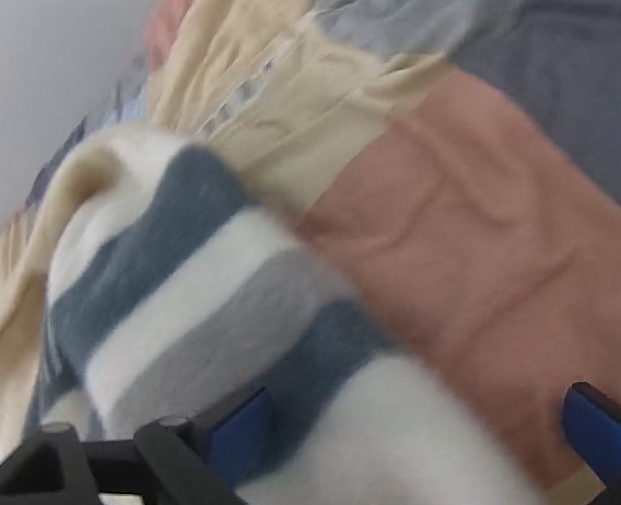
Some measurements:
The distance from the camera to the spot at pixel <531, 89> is 7.9 inches.
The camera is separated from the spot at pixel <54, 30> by 57.7 inches.
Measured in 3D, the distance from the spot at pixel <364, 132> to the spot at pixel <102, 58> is 63.4 inches.
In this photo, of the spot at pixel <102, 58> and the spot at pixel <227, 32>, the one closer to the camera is the spot at pixel <227, 32>.
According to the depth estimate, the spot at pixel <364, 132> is 9.7 inches from the camera.
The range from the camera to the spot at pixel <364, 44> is 11.2 inches.
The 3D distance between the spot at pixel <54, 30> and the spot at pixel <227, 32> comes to 53.1 inches.
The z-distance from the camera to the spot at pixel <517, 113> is 7.9 inches.
